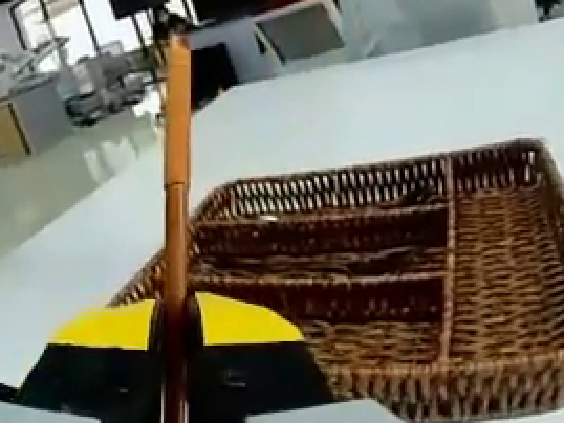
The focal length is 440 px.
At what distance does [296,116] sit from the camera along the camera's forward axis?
820mm

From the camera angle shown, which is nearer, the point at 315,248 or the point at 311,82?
the point at 315,248

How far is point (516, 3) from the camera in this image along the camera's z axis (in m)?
2.29

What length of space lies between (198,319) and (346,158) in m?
0.51

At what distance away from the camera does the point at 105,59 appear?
475.4 centimetres

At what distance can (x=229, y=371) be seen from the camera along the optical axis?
8.8 centimetres

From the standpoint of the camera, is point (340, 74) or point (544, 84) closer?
point (544, 84)

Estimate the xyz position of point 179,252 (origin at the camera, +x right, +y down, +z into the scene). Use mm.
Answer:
(-29, 12, 128)

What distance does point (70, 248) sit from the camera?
561 millimetres

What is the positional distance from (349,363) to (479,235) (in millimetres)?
160

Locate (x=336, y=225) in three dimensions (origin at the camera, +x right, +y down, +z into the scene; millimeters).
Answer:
(48, 13, 392)

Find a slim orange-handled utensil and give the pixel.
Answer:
[177,179]

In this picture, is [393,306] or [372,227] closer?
[393,306]

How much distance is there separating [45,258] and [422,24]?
1.05m

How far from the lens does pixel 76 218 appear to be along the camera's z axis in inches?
25.30

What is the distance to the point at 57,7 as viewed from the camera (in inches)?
178.48

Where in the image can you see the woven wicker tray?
(460, 283)

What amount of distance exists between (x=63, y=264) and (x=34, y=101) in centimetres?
453.4

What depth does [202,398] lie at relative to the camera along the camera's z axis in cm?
8.0
